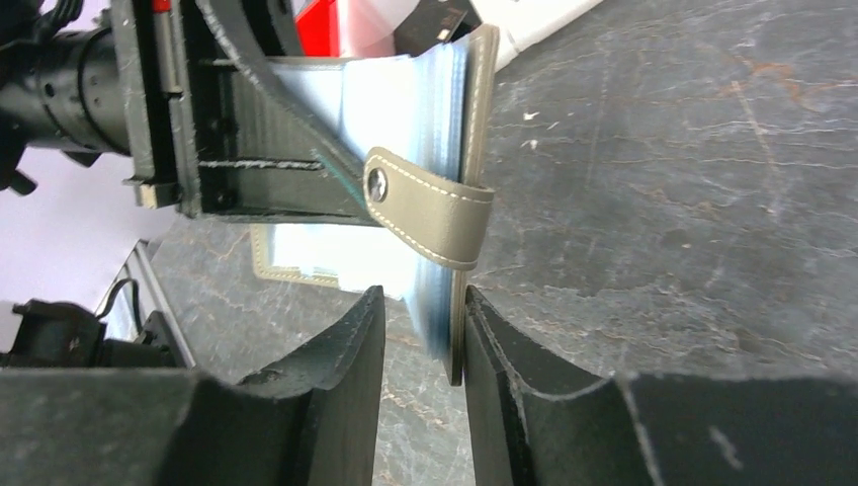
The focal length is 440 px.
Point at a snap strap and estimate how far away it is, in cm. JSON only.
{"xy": [430, 208], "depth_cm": 11.1}
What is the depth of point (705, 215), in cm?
22.2
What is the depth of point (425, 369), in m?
0.289
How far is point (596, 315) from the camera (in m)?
0.236
